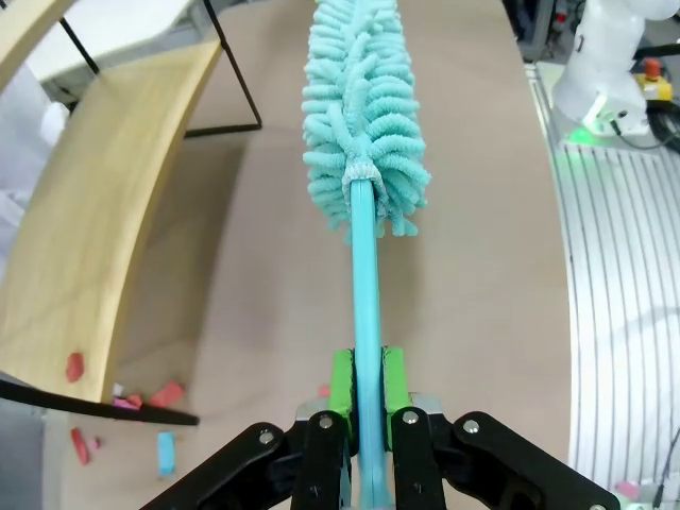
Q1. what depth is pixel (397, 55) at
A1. around 18cm

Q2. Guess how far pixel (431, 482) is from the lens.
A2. around 8cm

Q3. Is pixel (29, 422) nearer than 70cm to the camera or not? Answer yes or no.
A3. yes

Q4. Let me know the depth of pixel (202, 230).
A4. around 47cm

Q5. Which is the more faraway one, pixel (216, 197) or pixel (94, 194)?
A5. pixel (216, 197)

